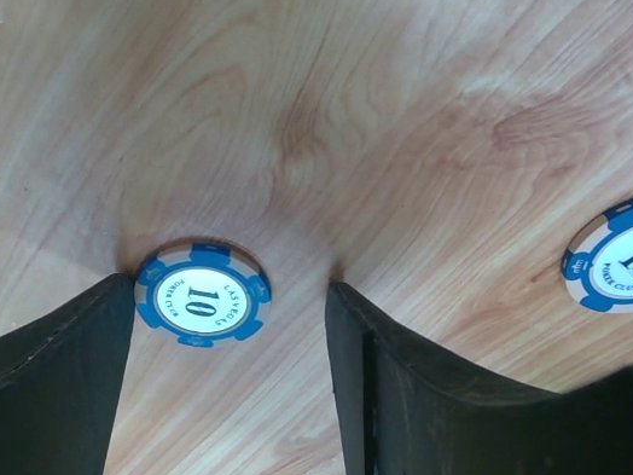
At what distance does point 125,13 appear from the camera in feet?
0.33

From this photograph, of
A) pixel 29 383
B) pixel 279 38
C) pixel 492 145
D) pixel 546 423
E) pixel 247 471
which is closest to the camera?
pixel 546 423

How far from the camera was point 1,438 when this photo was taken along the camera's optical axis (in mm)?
67

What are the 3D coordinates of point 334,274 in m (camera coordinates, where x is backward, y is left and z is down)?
(-0.149, -0.004, 0.010)

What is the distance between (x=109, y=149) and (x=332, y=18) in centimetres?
5.9

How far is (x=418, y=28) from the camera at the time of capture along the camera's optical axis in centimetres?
10.8

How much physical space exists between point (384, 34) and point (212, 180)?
5.2 cm

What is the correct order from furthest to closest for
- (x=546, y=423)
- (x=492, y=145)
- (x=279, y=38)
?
(x=492, y=145) > (x=279, y=38) > (x=546, y=423)

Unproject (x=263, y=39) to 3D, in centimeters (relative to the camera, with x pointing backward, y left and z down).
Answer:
(-10.6, 1.1, -4.1)

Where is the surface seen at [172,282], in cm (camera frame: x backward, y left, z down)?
(-14.2, 4.1, 1.3)

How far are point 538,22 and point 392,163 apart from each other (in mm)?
41

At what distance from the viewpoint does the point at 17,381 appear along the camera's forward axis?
7.2 cm

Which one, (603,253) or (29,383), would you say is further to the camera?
(603,253)

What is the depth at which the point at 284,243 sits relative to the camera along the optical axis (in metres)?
0.14

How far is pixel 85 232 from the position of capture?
0.435 ft

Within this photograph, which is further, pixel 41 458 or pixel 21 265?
pixel 21 265

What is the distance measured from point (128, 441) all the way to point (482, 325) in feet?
0.45

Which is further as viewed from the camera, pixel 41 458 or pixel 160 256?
pixel 160 256

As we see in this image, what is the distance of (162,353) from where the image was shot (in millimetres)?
165

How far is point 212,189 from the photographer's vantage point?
12.7 cm

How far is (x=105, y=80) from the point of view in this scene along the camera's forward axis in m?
0.11

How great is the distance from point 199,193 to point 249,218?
14mm
